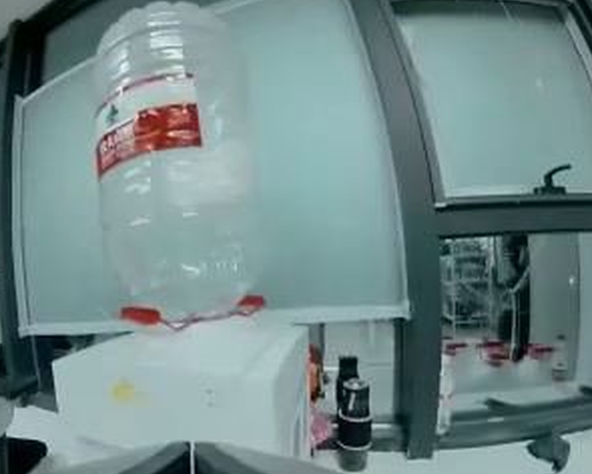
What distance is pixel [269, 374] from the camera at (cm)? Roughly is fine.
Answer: about 25 cm
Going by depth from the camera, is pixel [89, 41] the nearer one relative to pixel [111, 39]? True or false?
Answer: false
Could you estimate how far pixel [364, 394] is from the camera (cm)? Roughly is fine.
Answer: about 73 cm
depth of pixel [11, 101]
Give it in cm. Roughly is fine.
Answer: about 103 cm
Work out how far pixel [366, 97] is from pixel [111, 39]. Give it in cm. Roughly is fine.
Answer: about 79 cm
